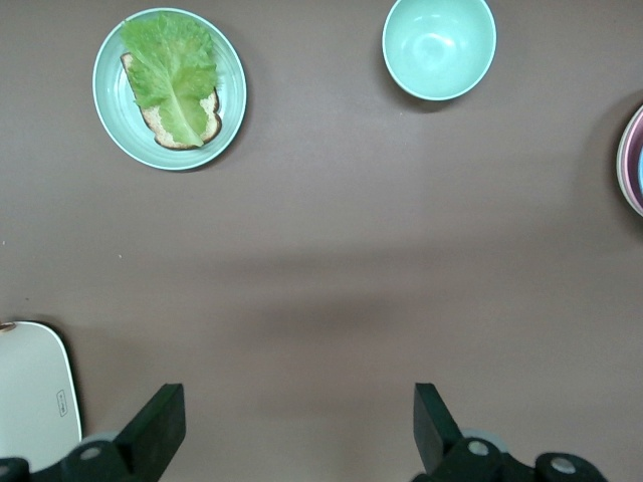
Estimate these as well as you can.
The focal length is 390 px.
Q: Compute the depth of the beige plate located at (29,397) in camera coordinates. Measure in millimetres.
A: It's about 506 millimetres away.
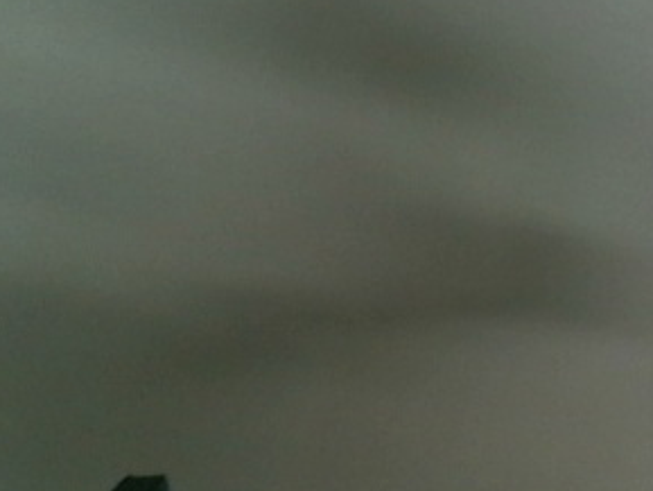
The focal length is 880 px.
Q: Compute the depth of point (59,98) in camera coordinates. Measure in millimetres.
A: It's about 258 millimetres away.
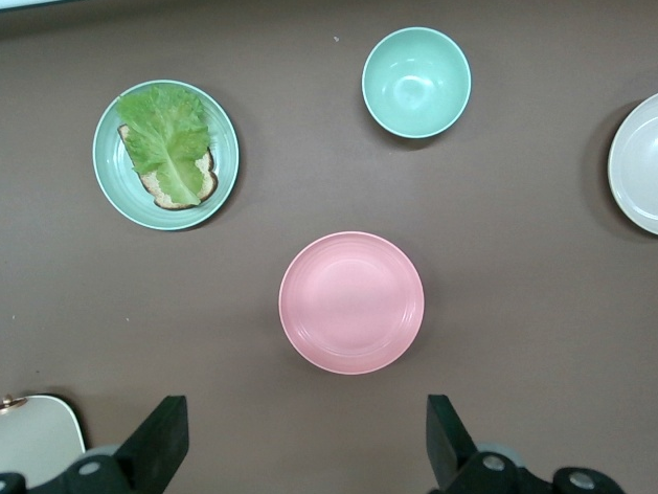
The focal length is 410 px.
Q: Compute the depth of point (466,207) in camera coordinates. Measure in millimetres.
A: It's about 565 millimetres away.
